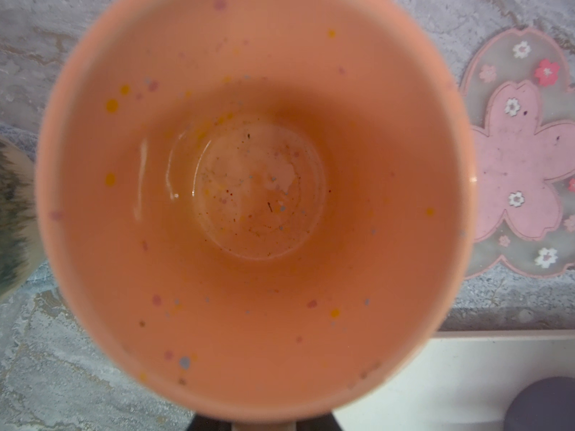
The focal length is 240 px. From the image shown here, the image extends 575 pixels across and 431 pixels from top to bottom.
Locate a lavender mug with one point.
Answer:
[564,407]

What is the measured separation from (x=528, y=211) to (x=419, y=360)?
0.399 feet

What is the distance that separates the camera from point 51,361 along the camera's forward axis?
0.168 meters

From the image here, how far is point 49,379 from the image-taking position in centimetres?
17.0

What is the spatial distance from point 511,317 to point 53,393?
0.348 m

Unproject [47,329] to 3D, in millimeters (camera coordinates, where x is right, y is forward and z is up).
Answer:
(-179, 165, -79)

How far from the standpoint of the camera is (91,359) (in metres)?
0.171

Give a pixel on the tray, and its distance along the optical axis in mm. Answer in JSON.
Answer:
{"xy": [445, 372], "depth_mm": 193}

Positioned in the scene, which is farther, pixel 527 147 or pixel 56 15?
pixel 527 147

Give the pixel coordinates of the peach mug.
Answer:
(258, 205)

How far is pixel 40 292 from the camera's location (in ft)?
0.527

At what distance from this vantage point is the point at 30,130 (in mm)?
146

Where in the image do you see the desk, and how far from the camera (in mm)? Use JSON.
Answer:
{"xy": [15, 372], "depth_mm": 167}

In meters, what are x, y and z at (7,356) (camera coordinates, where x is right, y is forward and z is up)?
(-0.213, 0.165, -0.100)

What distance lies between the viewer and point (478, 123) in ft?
0.559

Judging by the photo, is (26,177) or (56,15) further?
(56,15)

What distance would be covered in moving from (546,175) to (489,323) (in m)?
0.103

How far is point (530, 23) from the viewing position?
16.7cm

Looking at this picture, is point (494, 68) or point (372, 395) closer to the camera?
point (494, 68)

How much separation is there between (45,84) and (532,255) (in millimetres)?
348

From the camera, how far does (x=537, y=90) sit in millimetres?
171
